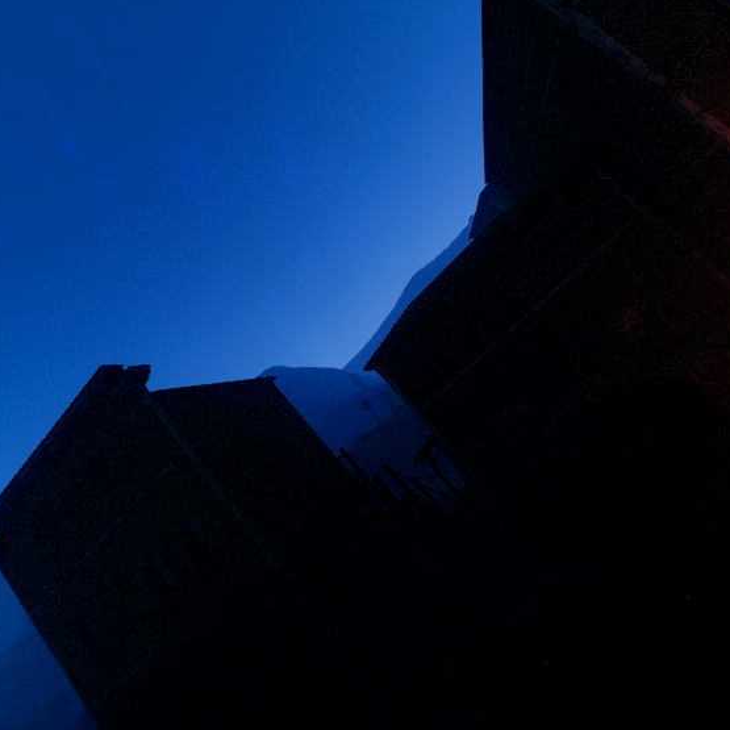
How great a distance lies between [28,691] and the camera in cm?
5522

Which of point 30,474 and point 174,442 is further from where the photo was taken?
point 30,474

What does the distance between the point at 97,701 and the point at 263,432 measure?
431 inches

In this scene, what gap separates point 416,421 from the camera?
42.7 m

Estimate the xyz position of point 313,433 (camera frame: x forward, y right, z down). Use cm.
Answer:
(2021, -256, 339)

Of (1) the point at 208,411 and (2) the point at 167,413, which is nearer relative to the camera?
(2) the point at 167,413

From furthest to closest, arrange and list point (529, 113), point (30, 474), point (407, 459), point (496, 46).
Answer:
point (407, 459), point (30, 474), point (529, 113), point (496, 46)

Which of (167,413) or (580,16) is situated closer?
(580,16)

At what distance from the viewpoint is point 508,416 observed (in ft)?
40.0

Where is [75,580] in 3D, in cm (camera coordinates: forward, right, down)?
(1434, -1033, 771)

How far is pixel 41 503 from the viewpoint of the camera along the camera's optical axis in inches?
578

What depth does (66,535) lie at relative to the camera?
47.3ft

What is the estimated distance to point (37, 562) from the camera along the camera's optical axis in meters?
14.9

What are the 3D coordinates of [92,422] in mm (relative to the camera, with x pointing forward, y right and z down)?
(13912, -9325, 2021)

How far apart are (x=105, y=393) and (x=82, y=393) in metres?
1.09

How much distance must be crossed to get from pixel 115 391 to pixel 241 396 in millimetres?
5248

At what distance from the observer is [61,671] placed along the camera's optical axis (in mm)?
55123

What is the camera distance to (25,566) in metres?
15.0

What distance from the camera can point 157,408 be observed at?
13132mm

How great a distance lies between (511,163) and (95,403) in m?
17.9

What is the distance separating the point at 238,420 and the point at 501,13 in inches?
573

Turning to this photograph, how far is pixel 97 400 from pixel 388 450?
93.3ft

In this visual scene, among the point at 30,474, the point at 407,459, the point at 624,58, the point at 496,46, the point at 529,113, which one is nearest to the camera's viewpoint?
the point at 624,58
